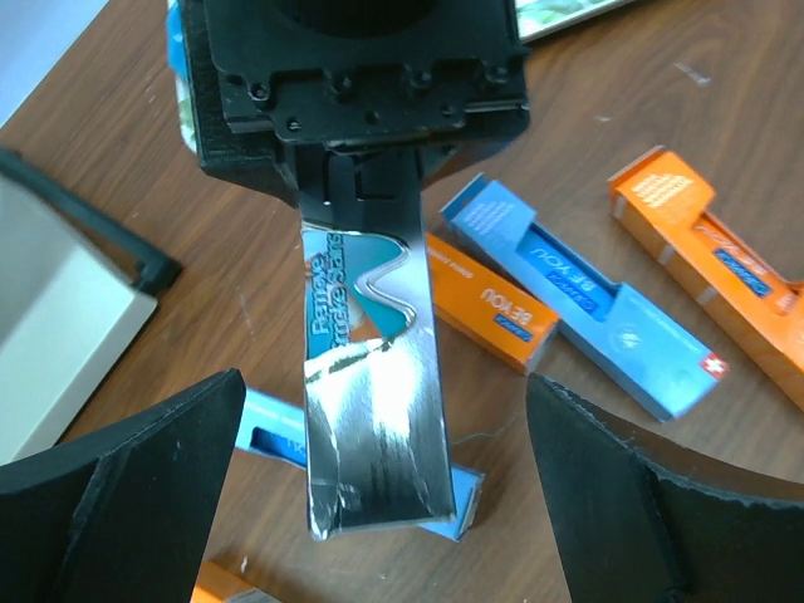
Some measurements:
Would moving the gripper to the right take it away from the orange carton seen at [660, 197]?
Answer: no
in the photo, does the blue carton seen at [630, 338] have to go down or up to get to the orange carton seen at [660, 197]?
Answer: up
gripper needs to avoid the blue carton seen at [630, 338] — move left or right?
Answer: left
